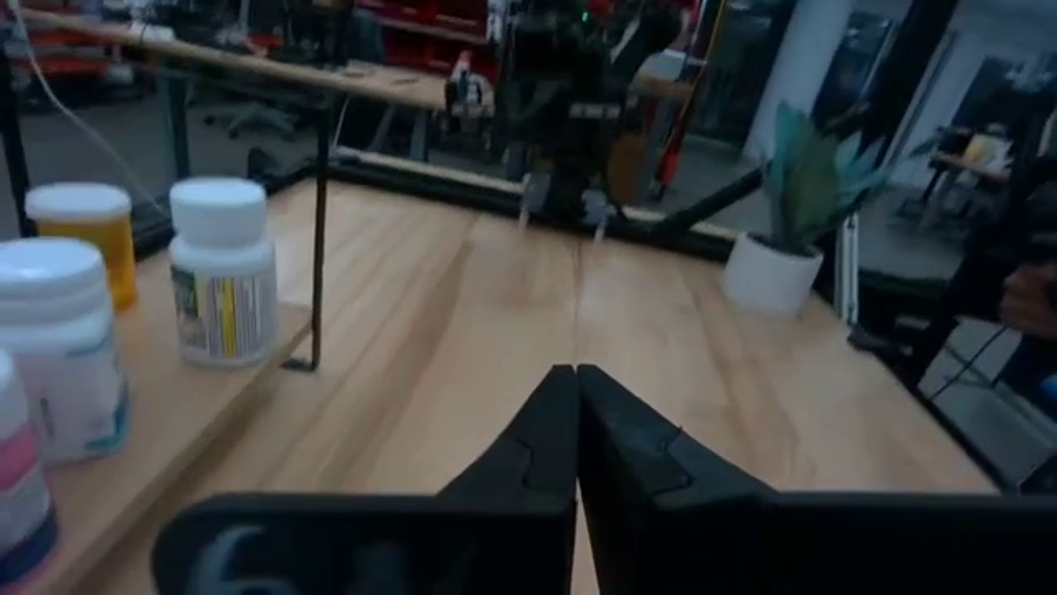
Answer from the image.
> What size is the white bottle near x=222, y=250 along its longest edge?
Roughly 98 mm
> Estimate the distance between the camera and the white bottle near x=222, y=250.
Roughly 265 mm
